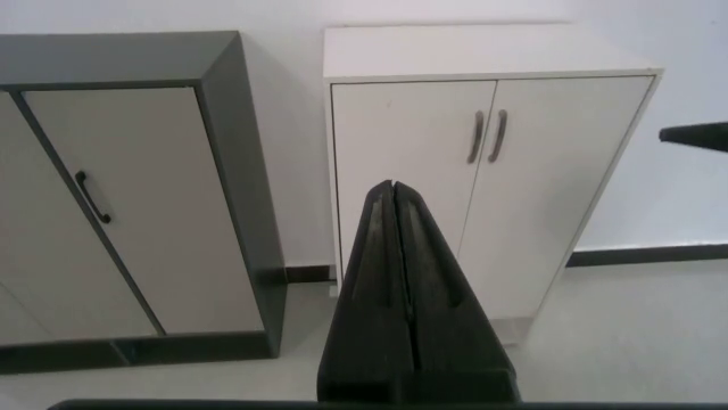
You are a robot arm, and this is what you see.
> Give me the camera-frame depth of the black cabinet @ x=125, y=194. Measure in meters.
It's about 0.631 meters away.
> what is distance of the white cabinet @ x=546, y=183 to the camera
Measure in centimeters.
Roughly 66.7 centimeters.
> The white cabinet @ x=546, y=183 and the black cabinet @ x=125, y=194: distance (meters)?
I'd say 0.712 meters.
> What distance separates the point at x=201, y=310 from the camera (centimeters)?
The camera is 84.9 centimeters from the point at x=201, y=310.
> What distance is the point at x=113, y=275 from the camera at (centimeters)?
Around 76.1 centimeters.
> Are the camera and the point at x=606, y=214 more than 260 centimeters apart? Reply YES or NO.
NO
